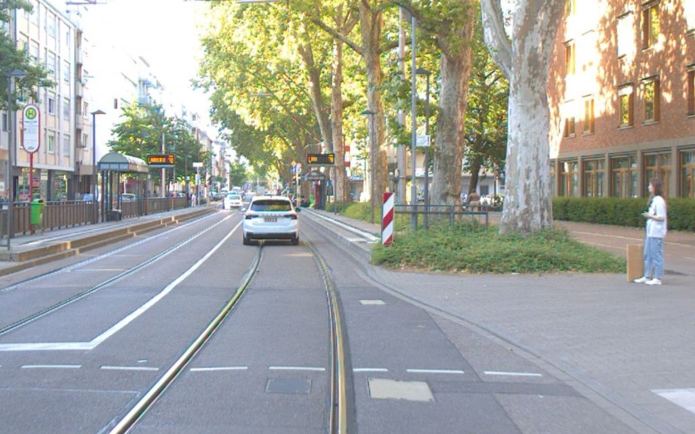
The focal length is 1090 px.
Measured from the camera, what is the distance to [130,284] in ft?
60.5

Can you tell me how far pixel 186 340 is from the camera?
38.2 ft

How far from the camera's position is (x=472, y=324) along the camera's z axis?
530 inches

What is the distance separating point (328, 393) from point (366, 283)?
402 inches

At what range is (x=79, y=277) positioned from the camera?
20.3m

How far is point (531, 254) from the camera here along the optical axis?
2036cm

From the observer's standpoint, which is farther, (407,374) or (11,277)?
(11,277)

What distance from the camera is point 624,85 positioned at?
50.4 meters

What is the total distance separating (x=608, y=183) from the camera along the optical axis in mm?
53060

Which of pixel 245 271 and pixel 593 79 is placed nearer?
pixel 245 271

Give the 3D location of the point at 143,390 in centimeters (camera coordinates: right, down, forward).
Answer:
(-164, 133, 875)

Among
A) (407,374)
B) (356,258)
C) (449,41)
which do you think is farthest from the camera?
(449,41)

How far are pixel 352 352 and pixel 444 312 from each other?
4188 millimetres

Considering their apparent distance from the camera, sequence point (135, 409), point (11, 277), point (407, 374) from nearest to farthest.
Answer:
point (135, 409) < point (407, 374) < point (11, 277)

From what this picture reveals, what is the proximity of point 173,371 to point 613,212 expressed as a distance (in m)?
38.9

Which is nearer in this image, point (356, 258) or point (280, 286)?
point (280, 286)

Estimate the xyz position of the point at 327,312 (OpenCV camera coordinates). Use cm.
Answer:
(-27, 119, 1445)

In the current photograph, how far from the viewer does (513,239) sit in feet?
71.0

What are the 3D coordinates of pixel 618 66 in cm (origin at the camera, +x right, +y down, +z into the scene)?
(1252, -664, 5135)

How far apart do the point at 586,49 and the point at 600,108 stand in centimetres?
381

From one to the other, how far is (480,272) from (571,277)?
1660 millimetres

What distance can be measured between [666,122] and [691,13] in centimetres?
468

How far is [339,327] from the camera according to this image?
43.0 feet
